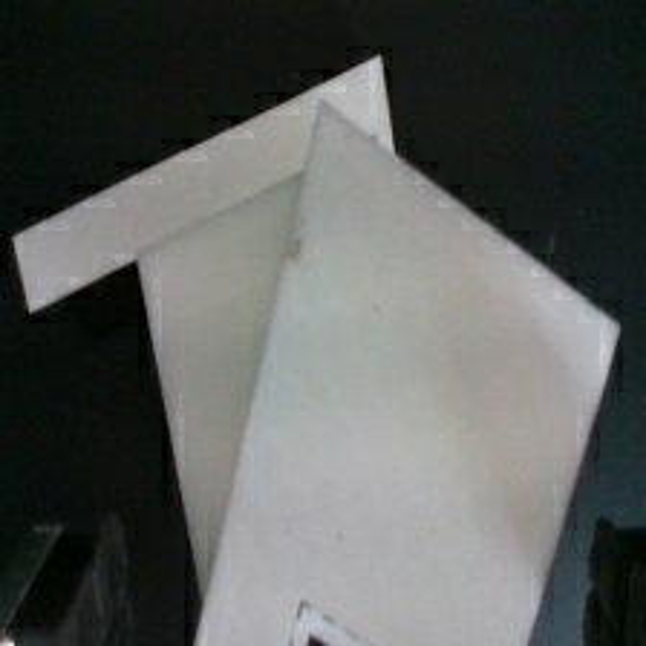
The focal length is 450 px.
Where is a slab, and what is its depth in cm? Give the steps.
Position in the image: (428, 396)
Opposite edges: (261, 376), (581, 451)
Apparent size = √((581 − 261)² + (451 − 376)²) = 329 px
Real size ≈ 5.4 cm
Depth = focal length × real size / apparent size = 450 × 5.4 / 329 = 7.4 cm
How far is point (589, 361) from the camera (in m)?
0.075
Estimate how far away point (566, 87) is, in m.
0.239
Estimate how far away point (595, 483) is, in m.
0.259
